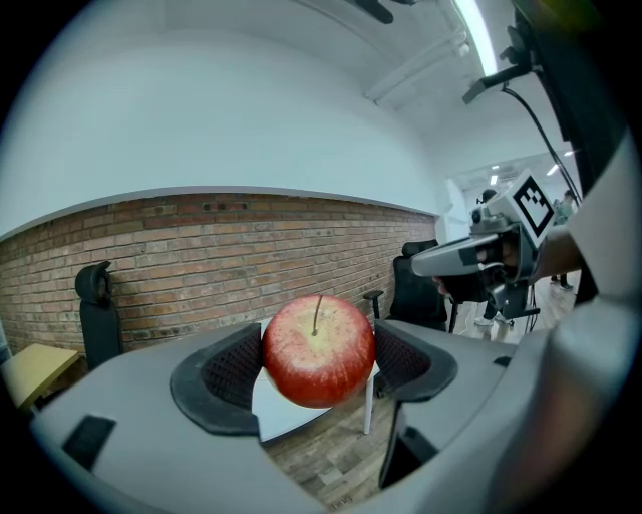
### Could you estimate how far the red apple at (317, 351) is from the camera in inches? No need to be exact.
3 inches.

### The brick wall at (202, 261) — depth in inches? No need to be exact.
The brick wall at (202, 261) sits about 24 inches away.

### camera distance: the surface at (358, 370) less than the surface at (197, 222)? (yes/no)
yes

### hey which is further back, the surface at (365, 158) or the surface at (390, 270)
The surface at (390, 270) lies farther out.

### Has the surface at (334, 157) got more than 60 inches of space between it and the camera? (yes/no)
no

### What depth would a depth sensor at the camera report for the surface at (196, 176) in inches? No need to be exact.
The camera is 19 inches from the surface at (196, 176).

